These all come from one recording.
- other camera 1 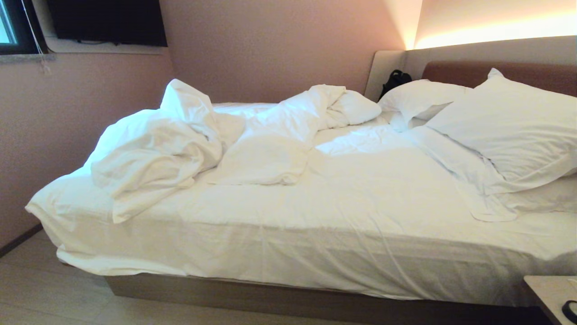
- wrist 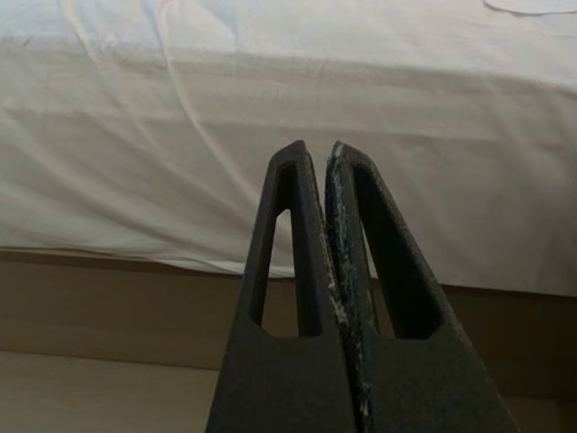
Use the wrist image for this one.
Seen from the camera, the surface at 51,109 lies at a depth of 54cm.
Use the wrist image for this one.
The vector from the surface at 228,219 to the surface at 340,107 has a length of 16cm.
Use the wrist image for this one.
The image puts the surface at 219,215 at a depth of 57cm.
